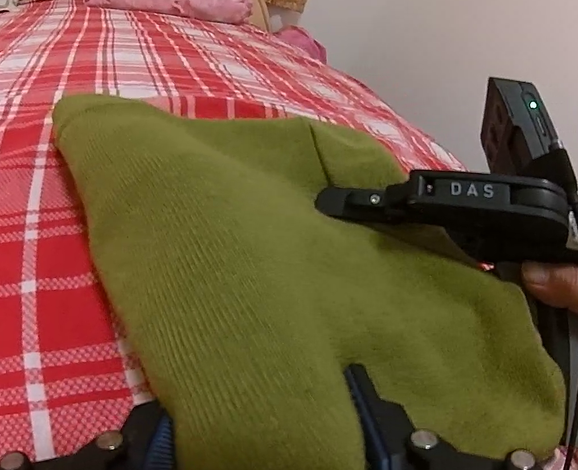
From the camera, how far is the point at 253,76? (in cm) Format: JSON
Answer: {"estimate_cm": 49.8}
Tell me the distance between the camera and the green knitted garment at 253,260. (in cm) Format: JSON
Answer: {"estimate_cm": 11.1}
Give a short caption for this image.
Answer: Gripper holding green fabric
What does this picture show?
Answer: A black gripper is holding a piece of olive green ribbed fabric over a red and white checked cloth, with part of a person's finger visible at the right edge.
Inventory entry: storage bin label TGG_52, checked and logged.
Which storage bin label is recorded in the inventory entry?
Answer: The recorded storage bin label is TGG_52.
Depth to the point at 201,438, please. (in cm) Format: JSON
Answer: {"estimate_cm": 7.8}
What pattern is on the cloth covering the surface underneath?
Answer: Red and white checks
